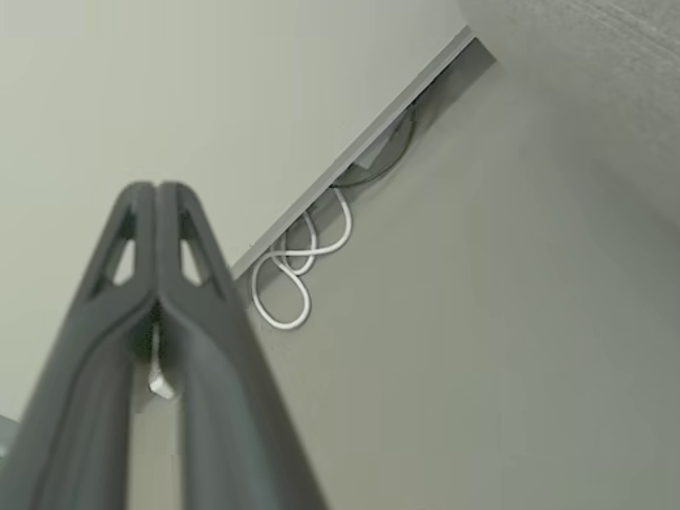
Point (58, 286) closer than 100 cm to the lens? Yes
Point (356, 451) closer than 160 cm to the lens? Yes
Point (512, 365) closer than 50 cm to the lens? No
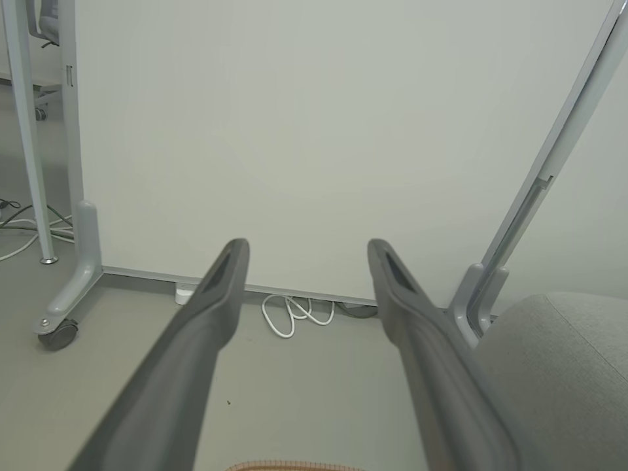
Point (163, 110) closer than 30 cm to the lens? No
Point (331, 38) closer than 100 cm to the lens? Yes
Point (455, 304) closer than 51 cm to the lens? No
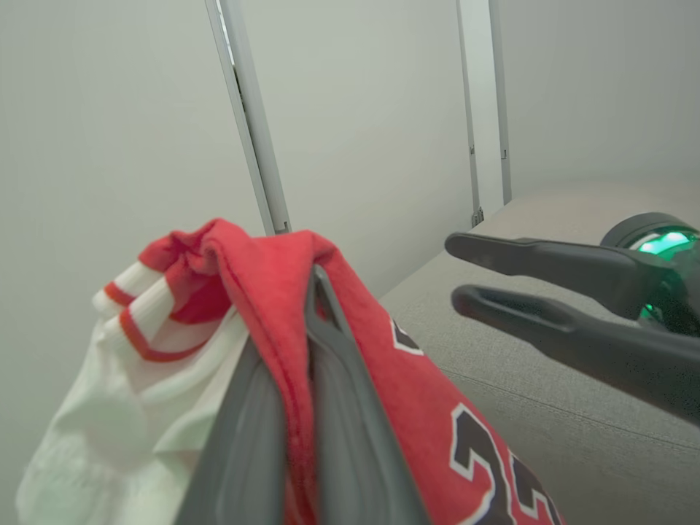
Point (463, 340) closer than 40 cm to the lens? No
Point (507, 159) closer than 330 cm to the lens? Yes
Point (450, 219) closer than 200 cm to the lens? Yes
